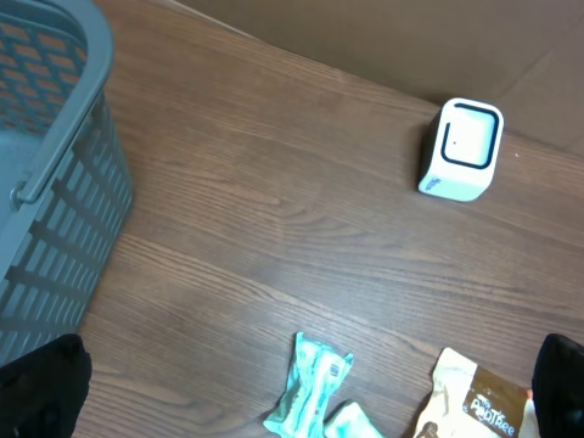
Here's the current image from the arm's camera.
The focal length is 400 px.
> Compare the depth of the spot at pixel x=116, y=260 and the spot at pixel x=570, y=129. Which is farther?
The spot at pixel x=570, y=129.
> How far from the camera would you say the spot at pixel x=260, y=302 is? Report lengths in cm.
Approximately 52.1 cm.
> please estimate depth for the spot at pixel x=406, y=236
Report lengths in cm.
Approximately 57.3 cm.
